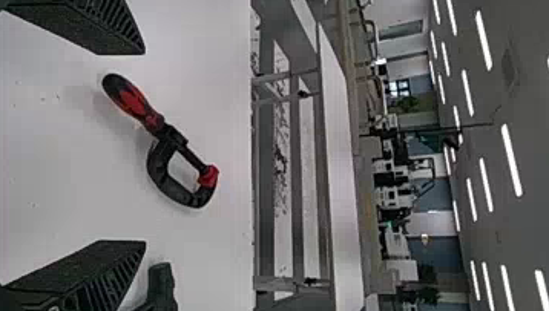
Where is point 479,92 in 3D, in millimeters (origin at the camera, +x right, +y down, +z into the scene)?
(4509, -1392, 7379)

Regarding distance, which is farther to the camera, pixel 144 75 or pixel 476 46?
pixel 476 46

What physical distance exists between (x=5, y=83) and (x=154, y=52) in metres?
0.185

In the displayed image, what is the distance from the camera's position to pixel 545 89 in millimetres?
4208

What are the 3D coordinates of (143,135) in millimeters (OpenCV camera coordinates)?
(-148, -23, 370)

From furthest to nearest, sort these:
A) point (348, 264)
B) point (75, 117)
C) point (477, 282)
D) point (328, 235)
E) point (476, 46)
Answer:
point (477, 282) → point (476, 46) → point (348, 264) → point (328, 235) → point (75, 117)

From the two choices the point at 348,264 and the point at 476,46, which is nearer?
the point at 348,264

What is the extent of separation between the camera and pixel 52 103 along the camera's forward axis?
27.3cm

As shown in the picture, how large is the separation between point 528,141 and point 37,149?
20.334 feet

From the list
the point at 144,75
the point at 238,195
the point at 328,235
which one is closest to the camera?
the point at 144,75

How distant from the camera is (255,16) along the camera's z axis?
2744 millimetres

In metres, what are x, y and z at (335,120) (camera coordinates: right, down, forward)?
(0.263, -0.155, 1.460)

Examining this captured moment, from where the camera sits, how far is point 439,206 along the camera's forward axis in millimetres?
12053

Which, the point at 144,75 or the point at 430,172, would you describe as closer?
the point at 144,75

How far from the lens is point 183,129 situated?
1.445ft

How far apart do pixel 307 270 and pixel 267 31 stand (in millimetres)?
2285

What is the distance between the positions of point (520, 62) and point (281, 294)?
4848mm

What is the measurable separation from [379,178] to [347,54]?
12.342 feet

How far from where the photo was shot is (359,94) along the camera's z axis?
7682 mm

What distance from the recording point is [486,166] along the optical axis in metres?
7.585

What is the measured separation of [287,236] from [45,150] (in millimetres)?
2709

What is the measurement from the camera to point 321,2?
579.0 centimetres

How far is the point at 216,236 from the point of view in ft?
1.592
